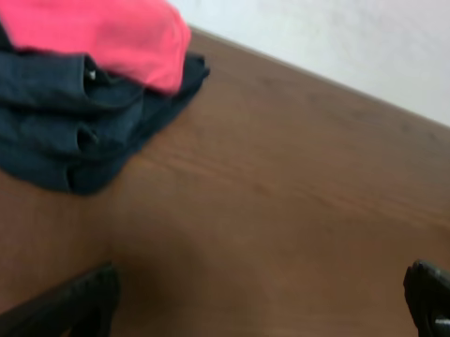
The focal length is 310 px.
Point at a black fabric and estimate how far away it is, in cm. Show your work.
Position in the image: (60, 120)
Edges: (69, 191), (84, 55)
Size in pixels = sqrt((84 - 69)**2 + (191 - 55)**2) = 137 px
Actual size ~ 10.2 cm
Depth = focal length * actual size / size in pixels = 310 * 10.2 / 137 = 23.1 cm
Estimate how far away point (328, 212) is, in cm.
37.0
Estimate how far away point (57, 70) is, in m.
0.207
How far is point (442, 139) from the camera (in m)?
0.712
